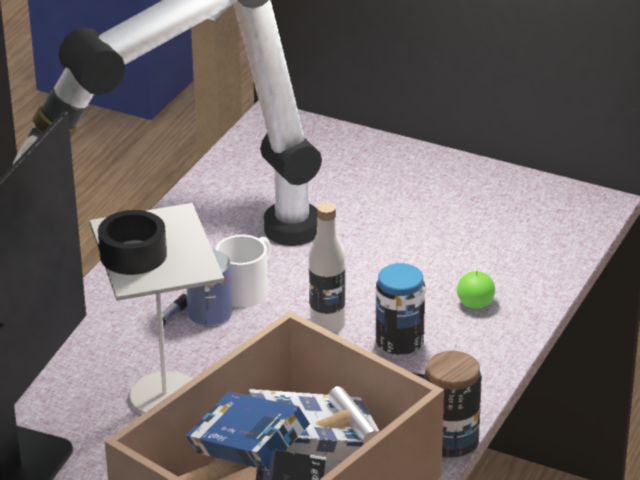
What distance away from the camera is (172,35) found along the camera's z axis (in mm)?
3327

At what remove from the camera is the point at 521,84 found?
3.797 meters

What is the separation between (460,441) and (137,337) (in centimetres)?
60.0

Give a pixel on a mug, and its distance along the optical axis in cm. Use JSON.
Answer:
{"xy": [247, 268], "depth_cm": 350.4}

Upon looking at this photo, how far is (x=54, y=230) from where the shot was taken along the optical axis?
3.209m

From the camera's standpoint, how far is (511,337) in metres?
3.475

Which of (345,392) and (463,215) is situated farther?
(463,215)

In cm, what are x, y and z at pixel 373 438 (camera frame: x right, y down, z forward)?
(7.6, 28.2, 301.0)

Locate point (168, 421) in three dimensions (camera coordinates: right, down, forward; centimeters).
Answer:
(-22.1, 26.5, 309.5)

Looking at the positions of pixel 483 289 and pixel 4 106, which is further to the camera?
pixel 4 106

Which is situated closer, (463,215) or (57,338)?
(57,338)

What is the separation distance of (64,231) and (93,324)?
311 mm

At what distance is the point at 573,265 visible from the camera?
11.934 feet

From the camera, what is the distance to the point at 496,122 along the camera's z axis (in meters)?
3.866

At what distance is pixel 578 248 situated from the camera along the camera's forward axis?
3.678 metres

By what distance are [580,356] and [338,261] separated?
0.829 meters

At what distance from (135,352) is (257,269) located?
0.810 ft

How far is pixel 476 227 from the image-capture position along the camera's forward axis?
3.733 meters
